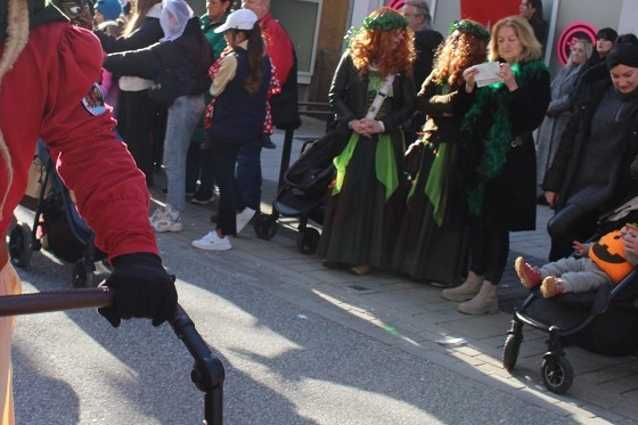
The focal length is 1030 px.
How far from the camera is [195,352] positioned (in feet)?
6.93

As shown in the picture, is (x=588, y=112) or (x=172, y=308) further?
(x=588, y=112)

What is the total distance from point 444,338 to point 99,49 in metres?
4.38

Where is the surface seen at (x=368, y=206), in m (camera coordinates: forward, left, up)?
(7.78, -0.36, 0.05)

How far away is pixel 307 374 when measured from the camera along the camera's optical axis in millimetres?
5590

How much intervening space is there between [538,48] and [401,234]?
168 centimetres

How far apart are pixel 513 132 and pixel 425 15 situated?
2.89 meters

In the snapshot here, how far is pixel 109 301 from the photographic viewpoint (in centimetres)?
218

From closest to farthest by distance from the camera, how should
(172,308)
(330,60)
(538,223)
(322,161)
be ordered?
(172,308), (322,161), (538,223), (330,60)

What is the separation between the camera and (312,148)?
8362 millimetres

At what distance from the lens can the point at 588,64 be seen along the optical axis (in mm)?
10198

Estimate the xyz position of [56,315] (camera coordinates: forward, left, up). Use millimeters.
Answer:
(5893, 1514, -595)

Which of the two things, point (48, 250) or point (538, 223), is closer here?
point (48, 250)

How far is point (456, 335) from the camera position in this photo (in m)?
6.67

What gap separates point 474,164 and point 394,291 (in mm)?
1134

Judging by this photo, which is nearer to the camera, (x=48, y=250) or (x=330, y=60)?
(x=48, y=250)

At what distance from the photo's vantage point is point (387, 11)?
25.1 ft

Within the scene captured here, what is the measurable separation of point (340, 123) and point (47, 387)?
11.9 feet

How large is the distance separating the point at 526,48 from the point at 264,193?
4184 millimetres

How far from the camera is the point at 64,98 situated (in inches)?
97.2

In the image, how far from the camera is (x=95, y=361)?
17.3ft

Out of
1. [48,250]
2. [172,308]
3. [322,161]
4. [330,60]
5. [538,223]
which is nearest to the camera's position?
[172,308]

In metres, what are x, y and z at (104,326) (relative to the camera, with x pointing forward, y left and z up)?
(5.86, 1.22, -0.65)
